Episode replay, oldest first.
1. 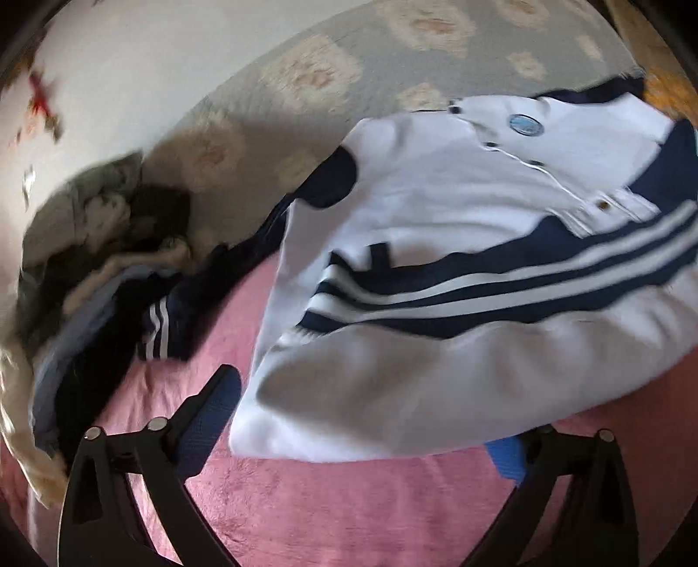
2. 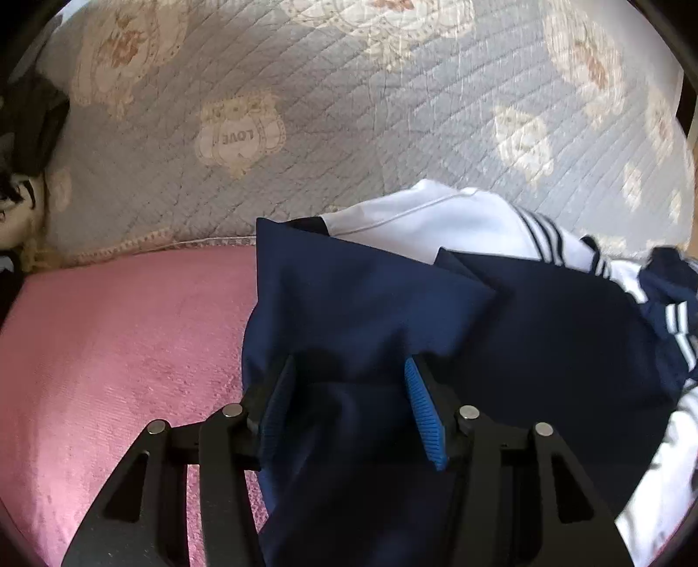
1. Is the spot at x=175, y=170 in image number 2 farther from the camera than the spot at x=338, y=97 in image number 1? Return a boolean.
false
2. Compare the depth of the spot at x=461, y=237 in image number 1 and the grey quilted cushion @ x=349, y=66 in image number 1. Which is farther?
grey quilted cushion @ x=349, y=66 in image number 1
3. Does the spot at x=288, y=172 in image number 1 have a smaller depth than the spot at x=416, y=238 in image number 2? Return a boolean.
false
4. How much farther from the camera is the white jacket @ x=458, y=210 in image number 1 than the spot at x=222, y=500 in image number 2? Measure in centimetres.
14.8
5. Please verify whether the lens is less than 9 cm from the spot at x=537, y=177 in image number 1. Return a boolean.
false
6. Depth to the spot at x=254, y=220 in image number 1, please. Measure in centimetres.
52.9
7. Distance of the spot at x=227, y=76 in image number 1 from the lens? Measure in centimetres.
41.7
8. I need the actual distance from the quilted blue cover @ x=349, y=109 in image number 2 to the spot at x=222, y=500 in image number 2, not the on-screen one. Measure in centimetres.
26.5
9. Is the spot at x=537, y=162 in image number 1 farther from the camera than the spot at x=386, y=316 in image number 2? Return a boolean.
true
